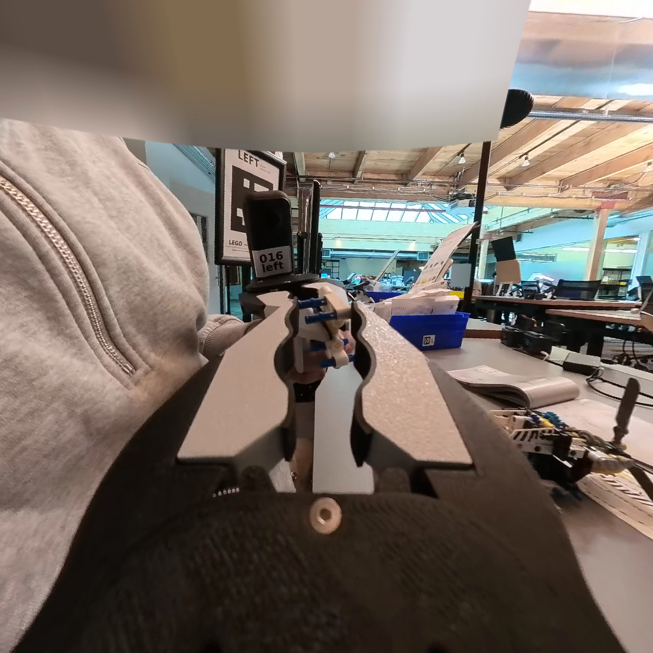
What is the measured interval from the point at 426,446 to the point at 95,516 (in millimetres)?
71

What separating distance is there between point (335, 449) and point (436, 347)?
22.38 inches

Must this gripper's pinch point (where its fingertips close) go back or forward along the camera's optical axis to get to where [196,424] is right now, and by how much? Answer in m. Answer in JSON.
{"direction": "back", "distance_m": 0.082}

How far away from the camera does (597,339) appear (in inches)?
83.69

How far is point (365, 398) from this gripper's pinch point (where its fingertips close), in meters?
0.083

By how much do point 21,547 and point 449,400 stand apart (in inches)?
5.99

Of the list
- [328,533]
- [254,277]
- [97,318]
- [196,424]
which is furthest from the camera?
[254,277]

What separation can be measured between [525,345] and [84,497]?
0.967m

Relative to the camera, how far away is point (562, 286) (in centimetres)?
291.6

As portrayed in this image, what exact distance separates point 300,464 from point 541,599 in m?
0.266

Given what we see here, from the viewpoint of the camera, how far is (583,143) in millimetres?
4736

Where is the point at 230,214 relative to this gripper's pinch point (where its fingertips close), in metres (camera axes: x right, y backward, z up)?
(-0.237, -0.526, 0.263)

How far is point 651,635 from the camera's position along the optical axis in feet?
0.478

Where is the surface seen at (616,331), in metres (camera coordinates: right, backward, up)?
(1.886, -1.782, -0.034)

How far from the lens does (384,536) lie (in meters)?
0.047

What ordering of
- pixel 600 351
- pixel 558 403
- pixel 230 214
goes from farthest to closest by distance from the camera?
1. pixel 600 351
2. pixel 230 214
3. pixel 558 403

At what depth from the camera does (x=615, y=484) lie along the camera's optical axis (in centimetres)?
25.8

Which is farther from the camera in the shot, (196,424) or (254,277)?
(254,277)

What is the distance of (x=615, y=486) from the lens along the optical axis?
0.254m

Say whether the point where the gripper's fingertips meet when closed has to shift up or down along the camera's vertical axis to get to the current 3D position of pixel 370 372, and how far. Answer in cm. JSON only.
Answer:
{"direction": "down", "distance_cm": 3.0}

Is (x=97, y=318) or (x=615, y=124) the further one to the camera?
(x=615, y=124)

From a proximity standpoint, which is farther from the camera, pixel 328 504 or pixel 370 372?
pixel 370 372

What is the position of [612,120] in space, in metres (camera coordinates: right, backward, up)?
(3.536, -3.389, 2.551)

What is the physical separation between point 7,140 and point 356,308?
0.180 metres

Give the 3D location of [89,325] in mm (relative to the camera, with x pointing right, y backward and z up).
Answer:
(-120, -139, 0)

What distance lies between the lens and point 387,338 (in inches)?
4.05

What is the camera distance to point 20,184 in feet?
0.395
